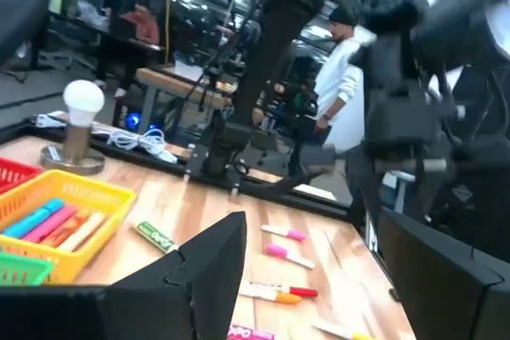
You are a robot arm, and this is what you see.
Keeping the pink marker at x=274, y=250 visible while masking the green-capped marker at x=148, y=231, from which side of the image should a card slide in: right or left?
Left.
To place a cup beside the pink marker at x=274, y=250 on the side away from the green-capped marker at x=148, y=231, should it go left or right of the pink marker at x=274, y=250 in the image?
Right.
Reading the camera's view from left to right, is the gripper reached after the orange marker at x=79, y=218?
Yes.
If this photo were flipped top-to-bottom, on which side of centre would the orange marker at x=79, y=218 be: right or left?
Left.
